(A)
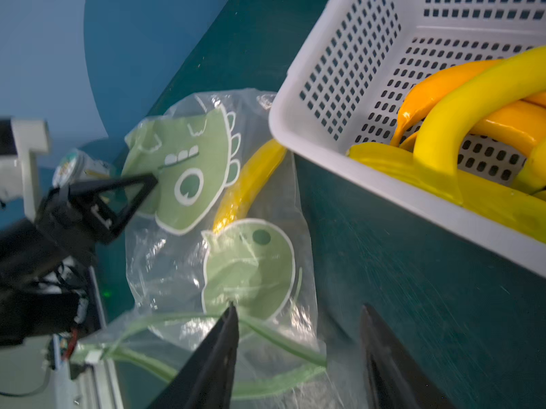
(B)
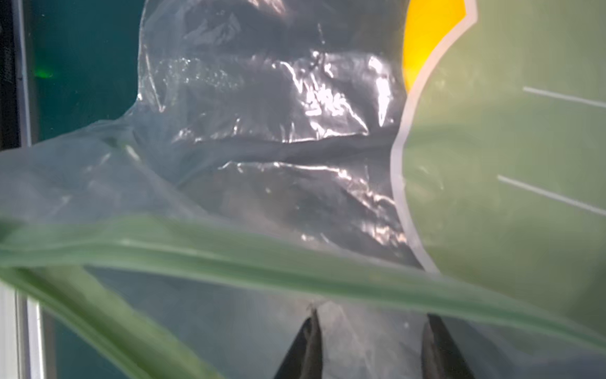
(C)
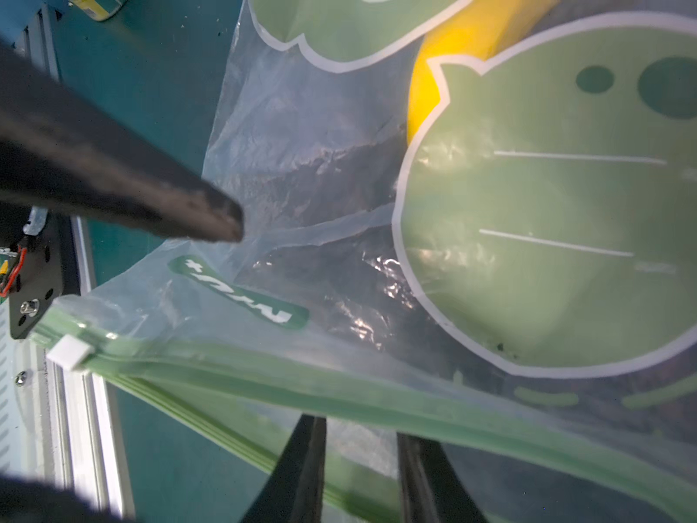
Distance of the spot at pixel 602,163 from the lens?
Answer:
About 100 millimetres.
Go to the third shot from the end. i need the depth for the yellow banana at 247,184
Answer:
About 255 millimetres.
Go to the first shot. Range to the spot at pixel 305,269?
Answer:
About 264 millimetres.
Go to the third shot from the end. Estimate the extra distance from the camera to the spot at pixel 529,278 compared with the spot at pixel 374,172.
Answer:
About 27 millimetres.
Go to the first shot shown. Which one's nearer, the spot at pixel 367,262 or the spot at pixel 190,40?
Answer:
The spot at pixel 367,262.
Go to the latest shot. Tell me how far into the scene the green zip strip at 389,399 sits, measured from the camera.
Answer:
About 94 millimetres.
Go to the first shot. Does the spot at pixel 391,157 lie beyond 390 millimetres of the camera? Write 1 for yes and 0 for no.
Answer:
0
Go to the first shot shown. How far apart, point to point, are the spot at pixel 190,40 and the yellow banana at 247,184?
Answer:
About 549 millimetres.
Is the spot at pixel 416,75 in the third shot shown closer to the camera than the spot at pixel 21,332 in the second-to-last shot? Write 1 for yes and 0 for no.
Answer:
1
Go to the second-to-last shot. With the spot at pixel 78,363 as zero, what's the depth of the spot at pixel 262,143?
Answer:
About -49 millimetres.
